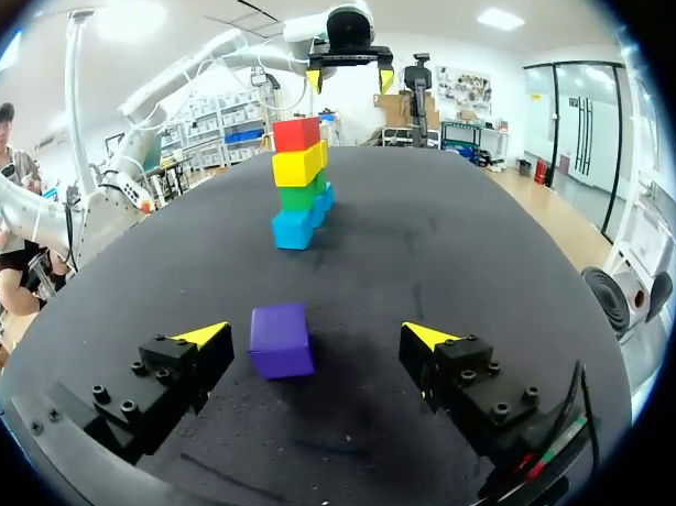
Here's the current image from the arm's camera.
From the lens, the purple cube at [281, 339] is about 10 cm away.
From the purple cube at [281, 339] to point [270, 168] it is 50 cm.
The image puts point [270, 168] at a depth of 52 cm.
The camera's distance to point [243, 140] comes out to 402 cm.
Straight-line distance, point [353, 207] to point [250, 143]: 474 cm.
